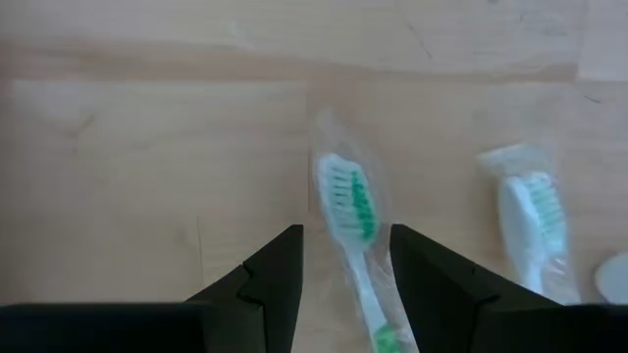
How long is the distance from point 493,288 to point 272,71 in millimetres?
87

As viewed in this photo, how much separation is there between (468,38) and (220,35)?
0.265 ft

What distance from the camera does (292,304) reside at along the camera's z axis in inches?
3.35

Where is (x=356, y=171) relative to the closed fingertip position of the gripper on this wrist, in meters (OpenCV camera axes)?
(0.004, -0.022, 0.000)

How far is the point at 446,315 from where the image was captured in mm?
69

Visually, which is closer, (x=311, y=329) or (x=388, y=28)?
(x=388, y=28)

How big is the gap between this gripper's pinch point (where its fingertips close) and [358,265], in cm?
1.4

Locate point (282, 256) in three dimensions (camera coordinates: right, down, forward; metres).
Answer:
(-0.009, 0.019, 0.079)

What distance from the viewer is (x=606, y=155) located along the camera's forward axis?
11.1 centimetres

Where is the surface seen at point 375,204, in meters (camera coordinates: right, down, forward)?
(0.021, 0.009, 0.113)

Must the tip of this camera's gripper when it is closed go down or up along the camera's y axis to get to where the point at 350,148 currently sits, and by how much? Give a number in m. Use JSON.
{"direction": "up", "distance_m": 0.030}

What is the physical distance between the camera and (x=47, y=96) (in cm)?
10.7

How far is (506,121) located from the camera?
0.108 metres

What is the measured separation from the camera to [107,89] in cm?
10.6

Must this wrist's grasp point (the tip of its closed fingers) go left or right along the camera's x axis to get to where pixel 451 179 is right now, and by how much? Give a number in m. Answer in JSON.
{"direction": "right", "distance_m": 0.038}

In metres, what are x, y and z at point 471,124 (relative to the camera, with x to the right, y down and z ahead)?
(0.053, -0.019, 0.108)

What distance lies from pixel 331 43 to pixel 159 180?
0.248ft

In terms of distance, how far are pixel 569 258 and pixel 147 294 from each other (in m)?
0.159

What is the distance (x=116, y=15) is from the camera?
0.101 metres

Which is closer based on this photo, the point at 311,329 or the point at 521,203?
the point at 521,203

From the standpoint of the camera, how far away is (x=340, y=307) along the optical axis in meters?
0.121

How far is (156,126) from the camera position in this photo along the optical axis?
108mm

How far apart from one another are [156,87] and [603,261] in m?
0.174
